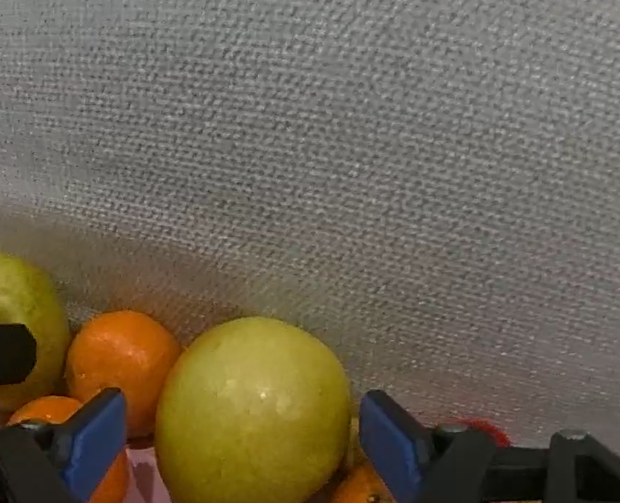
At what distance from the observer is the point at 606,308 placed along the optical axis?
14.9 cm

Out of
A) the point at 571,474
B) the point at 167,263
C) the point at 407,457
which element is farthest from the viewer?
the point at 167,263

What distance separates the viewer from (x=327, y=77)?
14.1cm

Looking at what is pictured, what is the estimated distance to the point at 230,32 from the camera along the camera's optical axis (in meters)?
0.140

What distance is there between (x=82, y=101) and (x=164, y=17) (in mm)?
41

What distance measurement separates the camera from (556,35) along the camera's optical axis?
12.1 cm

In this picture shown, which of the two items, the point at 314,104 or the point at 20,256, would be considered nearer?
the point at 314,104

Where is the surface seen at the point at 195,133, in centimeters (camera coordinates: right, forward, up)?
(-3.4, 15.7, 3.5)

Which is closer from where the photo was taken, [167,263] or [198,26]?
[198,26]

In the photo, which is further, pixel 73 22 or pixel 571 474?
pixel 73 22

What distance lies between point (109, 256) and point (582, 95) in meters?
0.163

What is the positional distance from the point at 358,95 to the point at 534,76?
4.8 cm

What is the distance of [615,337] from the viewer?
15.2 cm

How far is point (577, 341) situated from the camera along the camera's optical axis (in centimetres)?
15.6

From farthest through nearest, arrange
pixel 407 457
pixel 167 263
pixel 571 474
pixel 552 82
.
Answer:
1. pixel 167 263
2. pixel 552 82
3. pixel 407 457
4. pixel 571 474

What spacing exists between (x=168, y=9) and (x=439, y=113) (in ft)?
0.264

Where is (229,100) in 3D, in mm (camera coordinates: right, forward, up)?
(-22, 150, 43)

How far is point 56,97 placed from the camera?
0.161 m

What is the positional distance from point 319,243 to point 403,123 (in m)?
0.045

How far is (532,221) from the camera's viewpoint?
0.144 meters

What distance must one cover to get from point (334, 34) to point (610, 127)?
0.078m

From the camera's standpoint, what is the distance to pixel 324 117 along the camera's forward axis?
0.146 meters

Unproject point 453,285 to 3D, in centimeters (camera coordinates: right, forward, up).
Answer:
(4.3, 15.9, -1.0)
